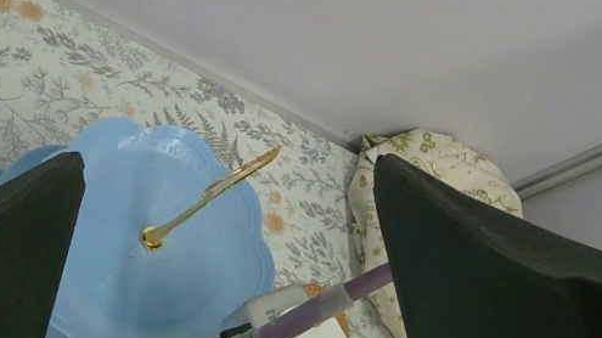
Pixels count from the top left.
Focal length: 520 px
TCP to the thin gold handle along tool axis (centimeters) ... 5
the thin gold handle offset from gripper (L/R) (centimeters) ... left by 5
